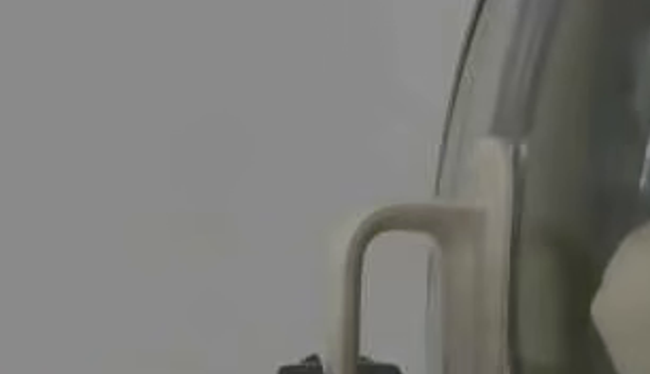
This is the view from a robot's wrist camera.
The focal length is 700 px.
1. How far are the spot at pixel (631, 287) and the spot at pixel (120, 43) from each other? (Unit: m)
The spot at pixel (631, 287) and the spot at pixel (120, 43) are 0.346 meters apart.
2. How far away does the spot at pixel (264, 5) sit from the point where this was shot? (Unit: m)
The camera depth at the spot at pixel (264, 5) is 0.474 meters.
3. distance from the spot at pixel (122, 287) to the spot at pixel (204, 256)? (Unit: m)
The spot at pixel (122, 287) and the spot at pixel (204, 256) sit about 0.059 meters from each other.
